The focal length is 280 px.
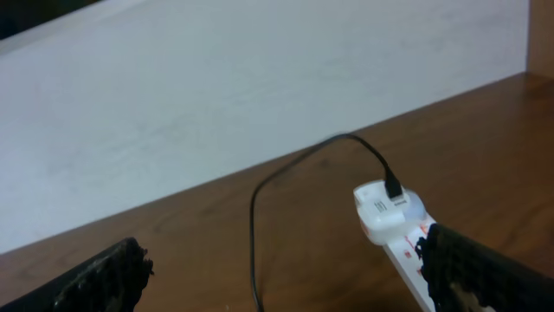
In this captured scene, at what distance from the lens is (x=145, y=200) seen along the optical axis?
61.7 centimetres

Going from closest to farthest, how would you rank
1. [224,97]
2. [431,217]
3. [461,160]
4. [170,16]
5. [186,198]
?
[431,217] < [461,160] < [170,16] < [224,97] < [186,198]

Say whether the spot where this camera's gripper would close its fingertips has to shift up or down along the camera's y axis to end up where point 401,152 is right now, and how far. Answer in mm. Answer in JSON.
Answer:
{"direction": "up", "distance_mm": 39}

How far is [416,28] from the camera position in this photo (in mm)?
524

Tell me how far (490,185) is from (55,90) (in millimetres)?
705

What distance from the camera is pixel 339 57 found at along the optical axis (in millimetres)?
532

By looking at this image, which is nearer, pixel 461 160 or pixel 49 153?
pixel 461 160

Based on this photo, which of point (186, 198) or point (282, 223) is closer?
point (282, 223)

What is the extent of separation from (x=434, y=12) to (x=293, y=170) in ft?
1.29

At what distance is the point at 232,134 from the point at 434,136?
1.243 ft

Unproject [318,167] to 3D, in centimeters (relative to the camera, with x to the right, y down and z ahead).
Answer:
(8.2, 2.4, 52.8)

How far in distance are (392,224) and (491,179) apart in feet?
0.60

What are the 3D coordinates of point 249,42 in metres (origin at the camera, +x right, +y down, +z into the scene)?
(-0.044, -0.201, 0.501)

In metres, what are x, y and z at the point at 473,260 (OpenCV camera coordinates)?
(0.050, 0.027, 0.070)

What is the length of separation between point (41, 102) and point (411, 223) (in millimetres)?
627

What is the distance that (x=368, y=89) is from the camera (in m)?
0.57

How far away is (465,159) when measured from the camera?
1.382ft

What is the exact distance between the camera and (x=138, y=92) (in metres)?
0.52

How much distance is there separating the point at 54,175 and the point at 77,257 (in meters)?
0.17

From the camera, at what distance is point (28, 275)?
0.53 metres

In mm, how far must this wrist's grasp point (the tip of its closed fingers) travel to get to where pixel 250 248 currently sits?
324

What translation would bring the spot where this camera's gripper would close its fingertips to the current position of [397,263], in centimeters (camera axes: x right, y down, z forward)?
(13.0, 8.0, 19.9)

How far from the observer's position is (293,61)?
1.718 feet

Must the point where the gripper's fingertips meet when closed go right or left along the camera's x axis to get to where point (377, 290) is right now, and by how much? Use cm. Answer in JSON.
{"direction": "right", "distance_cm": 10.9}

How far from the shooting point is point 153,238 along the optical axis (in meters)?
0.50

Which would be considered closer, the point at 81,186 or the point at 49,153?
the point at 49,153

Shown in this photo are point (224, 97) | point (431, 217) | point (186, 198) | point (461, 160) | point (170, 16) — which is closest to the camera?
point (431, 217)
